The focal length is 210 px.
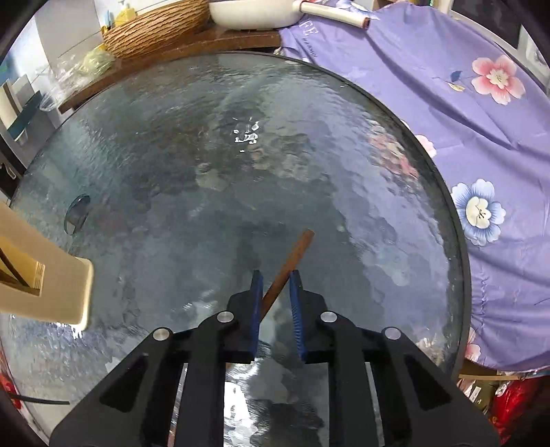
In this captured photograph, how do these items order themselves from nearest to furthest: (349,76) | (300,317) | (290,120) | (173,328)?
(300,317), (173,328), (290,120), (349,76)

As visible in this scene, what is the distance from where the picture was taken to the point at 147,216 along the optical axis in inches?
5.93

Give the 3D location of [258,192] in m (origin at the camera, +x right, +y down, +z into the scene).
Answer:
(-0.012, -0.022, 0.159)

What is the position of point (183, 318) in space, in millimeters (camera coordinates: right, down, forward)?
(-59, 62, 118)

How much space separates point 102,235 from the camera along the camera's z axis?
14.2 centimetres

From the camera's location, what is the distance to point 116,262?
13.2 centimetres

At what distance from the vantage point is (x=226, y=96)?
0.741 ft

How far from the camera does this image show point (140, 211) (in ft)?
0.500

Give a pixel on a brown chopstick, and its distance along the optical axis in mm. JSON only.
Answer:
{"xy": [292, 256], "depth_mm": 132}

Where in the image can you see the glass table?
(206, 155)

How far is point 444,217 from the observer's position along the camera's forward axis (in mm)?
151

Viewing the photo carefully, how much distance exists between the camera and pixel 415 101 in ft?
1.133

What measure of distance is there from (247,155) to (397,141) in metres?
0.162

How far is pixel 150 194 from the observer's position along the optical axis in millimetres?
160

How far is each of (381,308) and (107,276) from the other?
0.207m

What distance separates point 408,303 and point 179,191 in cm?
19.6

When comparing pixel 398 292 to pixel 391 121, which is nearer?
pixel 398 292

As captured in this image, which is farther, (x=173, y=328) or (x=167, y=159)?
(x=167, y=159)

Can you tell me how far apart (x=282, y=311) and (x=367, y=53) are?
22.26 inches
